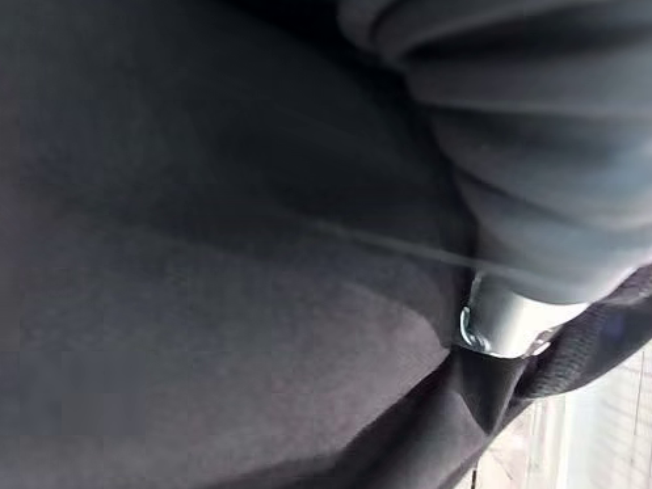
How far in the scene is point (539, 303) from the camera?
72mm

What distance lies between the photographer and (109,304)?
63 mm

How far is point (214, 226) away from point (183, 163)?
1.2cm

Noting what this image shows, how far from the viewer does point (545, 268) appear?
67 millimetres

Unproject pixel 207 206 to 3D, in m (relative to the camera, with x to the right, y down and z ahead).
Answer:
(-0.020, -0.006, 0.072)

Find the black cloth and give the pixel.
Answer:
(198, 261)

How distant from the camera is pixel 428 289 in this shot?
0.08m

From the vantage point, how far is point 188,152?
0.07 metres

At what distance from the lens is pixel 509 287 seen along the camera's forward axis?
7.3 cm

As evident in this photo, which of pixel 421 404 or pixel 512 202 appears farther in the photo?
pixel 421 404

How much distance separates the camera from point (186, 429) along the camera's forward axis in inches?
2.51

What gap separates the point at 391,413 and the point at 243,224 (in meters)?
0.05

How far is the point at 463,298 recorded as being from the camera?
0.08m

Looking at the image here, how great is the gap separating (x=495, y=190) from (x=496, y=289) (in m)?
0.02

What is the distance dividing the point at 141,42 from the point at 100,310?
4.1 cm

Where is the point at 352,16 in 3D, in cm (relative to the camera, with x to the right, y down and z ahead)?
(0.4, -3.5, 6.6)

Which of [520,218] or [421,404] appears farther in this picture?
[421,404]
